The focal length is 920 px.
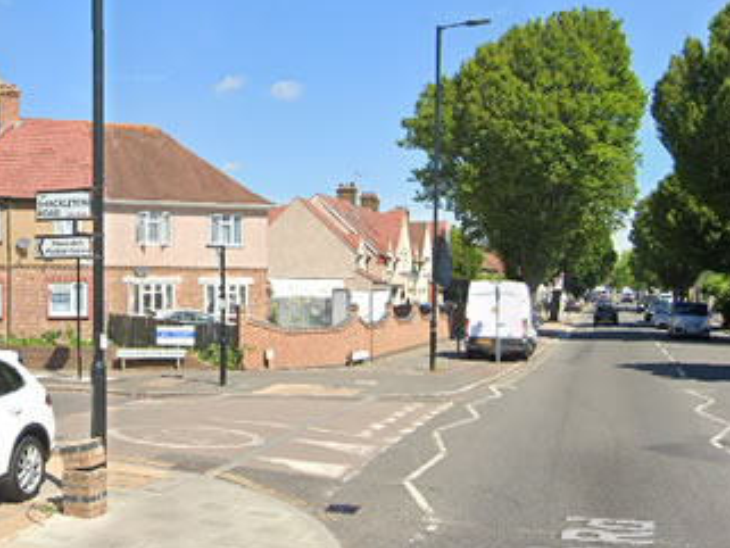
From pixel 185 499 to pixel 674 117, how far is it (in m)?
38.0

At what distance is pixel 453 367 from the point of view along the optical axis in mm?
28930

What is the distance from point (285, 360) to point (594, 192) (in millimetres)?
23435

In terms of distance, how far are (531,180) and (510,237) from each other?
443 centimetres

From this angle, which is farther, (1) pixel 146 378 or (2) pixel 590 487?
(1) pixel 146 378

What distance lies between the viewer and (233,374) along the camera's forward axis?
2561 centimetres

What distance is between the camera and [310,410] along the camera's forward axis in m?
17.8

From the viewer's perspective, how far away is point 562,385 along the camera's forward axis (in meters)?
22.7

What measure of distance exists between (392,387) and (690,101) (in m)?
25.4

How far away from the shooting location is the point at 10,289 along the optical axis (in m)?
34.5

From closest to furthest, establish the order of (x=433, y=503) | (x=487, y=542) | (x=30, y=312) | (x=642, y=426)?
1. (x=487, y=542)
2. (x=433, y=503)
3. (x=642, y=426)
4. (x=30, y=312)

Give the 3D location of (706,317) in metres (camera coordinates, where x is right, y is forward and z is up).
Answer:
(17.33, 45.22, -2.18)

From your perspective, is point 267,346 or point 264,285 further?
point 264,285

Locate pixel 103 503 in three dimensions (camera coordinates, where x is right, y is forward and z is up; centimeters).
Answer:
(-251, 898, -223)

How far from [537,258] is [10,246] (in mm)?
26385

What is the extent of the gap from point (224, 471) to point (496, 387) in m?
12.5

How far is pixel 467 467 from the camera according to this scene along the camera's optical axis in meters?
11.8

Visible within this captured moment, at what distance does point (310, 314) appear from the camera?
34790 millimetres

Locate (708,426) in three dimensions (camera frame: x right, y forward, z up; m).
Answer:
(5.92, 15.26, -2.62)

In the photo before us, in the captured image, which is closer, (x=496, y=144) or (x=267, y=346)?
(x=267, y=346)

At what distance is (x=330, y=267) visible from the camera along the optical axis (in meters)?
53.9

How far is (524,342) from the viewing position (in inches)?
1211

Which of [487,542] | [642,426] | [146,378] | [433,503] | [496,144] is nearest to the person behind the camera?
[487,542]
